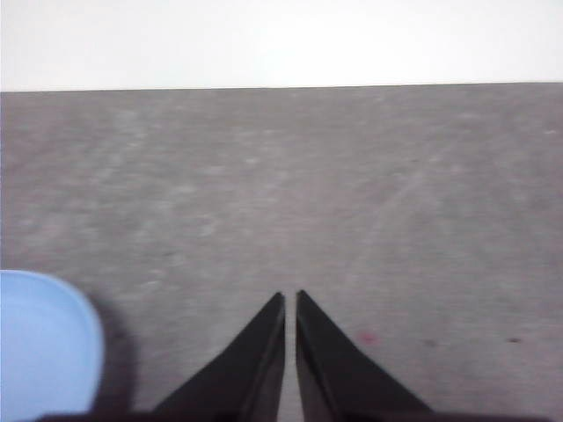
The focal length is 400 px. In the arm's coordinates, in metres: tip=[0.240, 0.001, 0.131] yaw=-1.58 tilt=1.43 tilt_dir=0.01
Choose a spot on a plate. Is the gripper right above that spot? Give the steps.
Plate: pixel (40, 344)
Spot straight below the gripper: below the image
Gap right in the image ~ -0.162 m
Gap up in the image ~ 0.079 m
Image right, in the arm's axes = (cos(yaw), sin(yaw)) = (cos(-1.58), sin(-1.58)) = (-0.009, -1.000)
Image up, in the arm's axes = (-sin(yaw), cos(yaw)) = (1.000, -0.009)
Move = gap right * image right + gap up * image up = -0.162 * (-0.009, -1.000) + 0.079 * (1.000, -0.009) = (0.080, 0.161) m
New position = tip + move = (0.240, 0.001) + (0.080, 0.161) = (0.320, 0.162) m
Distance to move = sqrt(0.080**2 + 0.161**2) = 0.180 m
Lined up (within 0.02 m)? 0.180 >= 0.02, so no
